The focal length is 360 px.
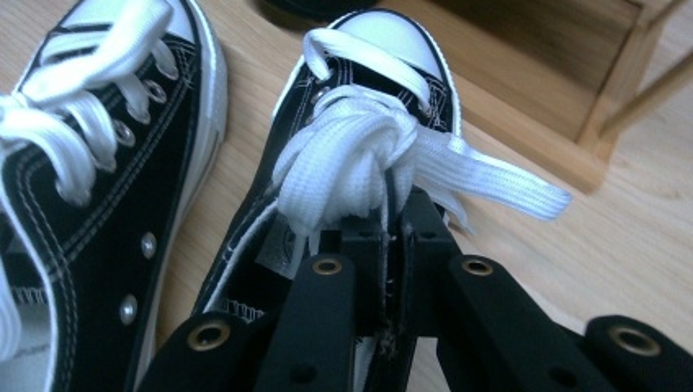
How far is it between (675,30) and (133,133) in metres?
0.395

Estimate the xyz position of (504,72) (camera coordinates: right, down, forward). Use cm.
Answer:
(10.6, -8.3, 23.6)

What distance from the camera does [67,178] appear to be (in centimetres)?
9.2

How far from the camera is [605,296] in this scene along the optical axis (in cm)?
17.9

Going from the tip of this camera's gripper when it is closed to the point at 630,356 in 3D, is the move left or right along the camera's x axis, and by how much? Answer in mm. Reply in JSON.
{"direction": "right", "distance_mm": 33}

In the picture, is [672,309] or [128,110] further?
[672,309]

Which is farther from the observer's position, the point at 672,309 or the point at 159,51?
the point at 672,309

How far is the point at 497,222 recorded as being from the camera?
0.189m

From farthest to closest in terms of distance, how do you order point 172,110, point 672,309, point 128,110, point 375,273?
1. point 672,309
2. point 172,110
3. point 128,110
4. point 375,273

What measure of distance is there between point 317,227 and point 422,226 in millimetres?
27

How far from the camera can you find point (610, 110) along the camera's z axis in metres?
0.226

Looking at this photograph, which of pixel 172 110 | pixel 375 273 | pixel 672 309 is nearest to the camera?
pixel 375 273

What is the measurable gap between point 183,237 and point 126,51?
8.4 cm

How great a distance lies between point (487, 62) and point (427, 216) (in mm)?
191

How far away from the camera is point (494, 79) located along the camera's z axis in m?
0.231

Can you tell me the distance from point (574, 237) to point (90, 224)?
0.713ft

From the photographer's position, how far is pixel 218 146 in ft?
0.603

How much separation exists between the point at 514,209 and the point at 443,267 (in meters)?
0.135

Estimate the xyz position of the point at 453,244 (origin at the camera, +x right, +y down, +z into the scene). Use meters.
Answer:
(0.024, 0.011, 0.079)

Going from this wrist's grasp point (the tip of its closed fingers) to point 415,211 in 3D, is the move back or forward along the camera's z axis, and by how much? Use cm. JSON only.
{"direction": "back", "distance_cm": 1.9}

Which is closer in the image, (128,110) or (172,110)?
(128,110)

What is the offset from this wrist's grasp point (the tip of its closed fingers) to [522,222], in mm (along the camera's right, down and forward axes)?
(87, 6, 79)

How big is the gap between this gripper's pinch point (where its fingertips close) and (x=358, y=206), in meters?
0.023

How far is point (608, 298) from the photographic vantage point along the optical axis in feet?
0.586

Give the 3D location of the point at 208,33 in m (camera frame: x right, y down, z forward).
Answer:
(-0.069, -0.082, 0.177)

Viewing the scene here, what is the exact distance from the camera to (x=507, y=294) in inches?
2.52

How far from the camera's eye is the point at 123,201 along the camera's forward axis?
0.113 metres
